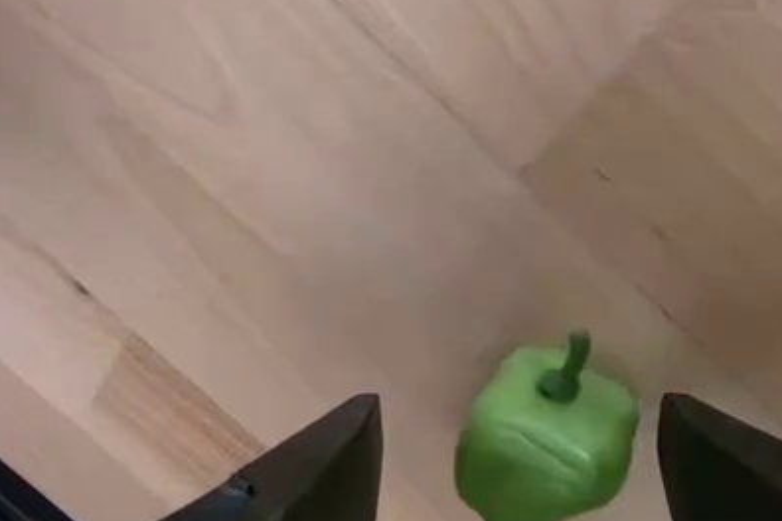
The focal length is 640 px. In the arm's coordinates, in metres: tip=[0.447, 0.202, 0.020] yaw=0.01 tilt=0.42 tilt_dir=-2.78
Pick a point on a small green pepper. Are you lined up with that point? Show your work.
Small green pepper: pixel (549, 443)
Spot straight below the gripper: (533, 421)
Gap right in the image ≈ 0.005 m
Gap up in the image ≈ 0.002 m
Image right, in the arm's axes = (cos(yaw), sin(yaw)) = (cos(0.01), sin(0.01)) = (1.000, 0.010)
Image up, in the arm's axes = (-sin(yaw), cos(yaw)) = (-0.010, 1.000)
Move = gap right × image right + gap up × image up = 0.005 × (1.000, 0.010) + 0.002 × (-0.010, 1.000) = (0.005, 0.002) m
Target = tip + move = (0.447, 0.202) + (0.005, 0.002) = (0.452, 0.204) m
Length of the move = √(0.005² + 0.002²) = 0.005 m
Lined up (within 0.02 m)? 0.005 < 0.02, so yes
